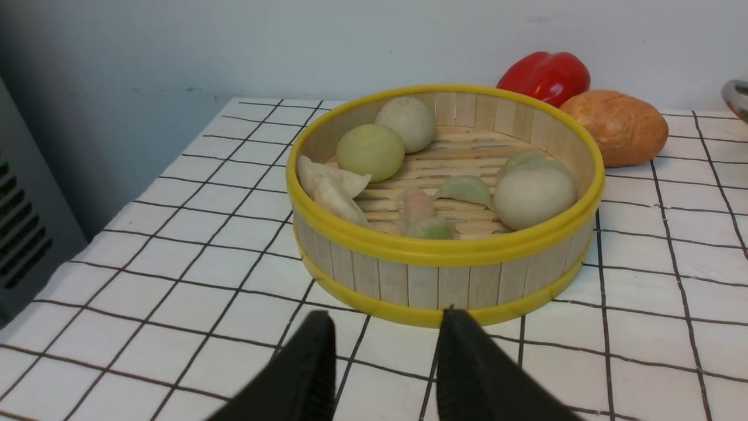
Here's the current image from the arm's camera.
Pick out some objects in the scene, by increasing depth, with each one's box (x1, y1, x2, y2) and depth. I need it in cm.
1. round yellow-rimmed basket: [286, 85, 605, 327]; 29.9 cm
2. beige round vegetable: [494, 161, 577, 230]; 34.1 cm
3. pink vegetable piece: [396, 188, 437, 233]; 35.8 cm
4. beige round vegetable: [336, 124, 405, 182]; 39.0 cm
5. beige round vegetable: [375, 96, 435, 153]; 42.5 cm
6. red bell pepper: [496, 51, 590, 108]; 45.0 cm
7. gray metal object: [0, 80, 86, 327]; 61.9 cm

